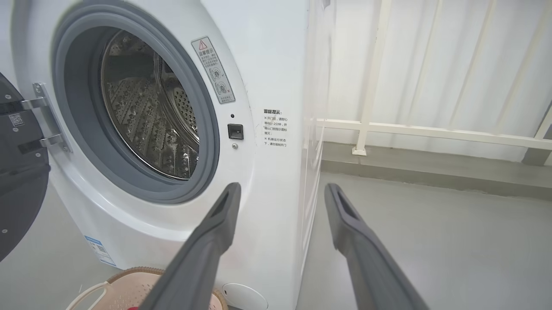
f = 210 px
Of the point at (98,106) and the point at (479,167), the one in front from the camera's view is the point at (98,106).
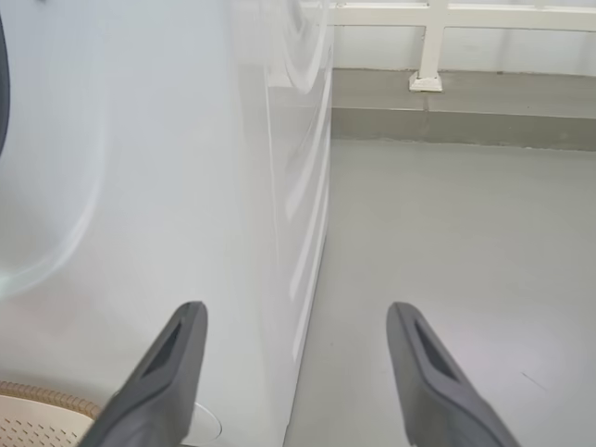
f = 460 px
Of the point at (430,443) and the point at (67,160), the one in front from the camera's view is the point at (430,443).
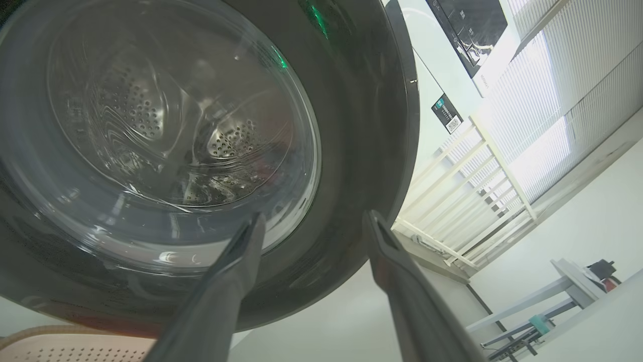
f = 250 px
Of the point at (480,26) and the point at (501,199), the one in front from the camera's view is the point at (480,26).
